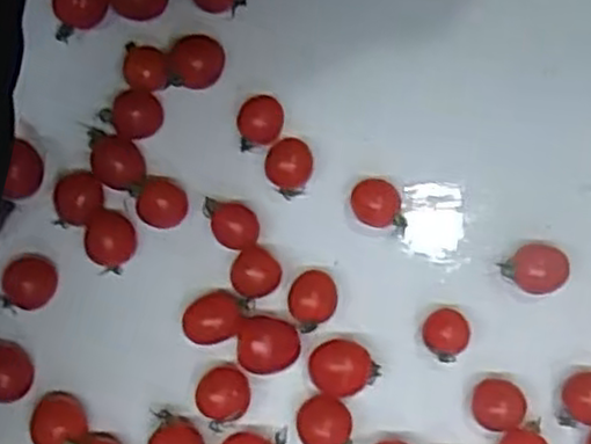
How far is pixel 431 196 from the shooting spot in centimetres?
46.4

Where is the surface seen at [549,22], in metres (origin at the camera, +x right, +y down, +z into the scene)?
(0.150, -0.117, 0.486)

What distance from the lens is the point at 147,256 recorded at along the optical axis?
1.492 ft

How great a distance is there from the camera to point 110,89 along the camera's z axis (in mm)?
483

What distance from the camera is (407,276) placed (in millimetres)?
457

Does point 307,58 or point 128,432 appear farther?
point 307,58

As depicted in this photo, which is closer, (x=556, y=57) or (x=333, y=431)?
(x=333, y=431)

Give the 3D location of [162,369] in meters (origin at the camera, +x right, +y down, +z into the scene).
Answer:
(-0.071, 0.079, 0.444)

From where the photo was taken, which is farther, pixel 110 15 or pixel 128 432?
pixel 110 15

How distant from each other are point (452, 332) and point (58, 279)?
0.213 metres

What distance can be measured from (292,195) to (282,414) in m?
0.118

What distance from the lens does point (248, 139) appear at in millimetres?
454

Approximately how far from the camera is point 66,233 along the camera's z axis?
0.458 meters

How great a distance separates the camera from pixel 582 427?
1.400 ft

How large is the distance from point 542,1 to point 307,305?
9.04 inches

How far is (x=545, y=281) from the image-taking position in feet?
1.428

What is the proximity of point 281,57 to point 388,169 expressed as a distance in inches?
3.61

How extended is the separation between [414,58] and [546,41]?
7.8 centimetres

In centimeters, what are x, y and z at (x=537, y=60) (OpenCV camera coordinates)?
(14.0, -9.3, 47.9)

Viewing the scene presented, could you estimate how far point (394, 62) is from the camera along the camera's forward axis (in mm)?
481

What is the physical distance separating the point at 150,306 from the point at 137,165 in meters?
0.078
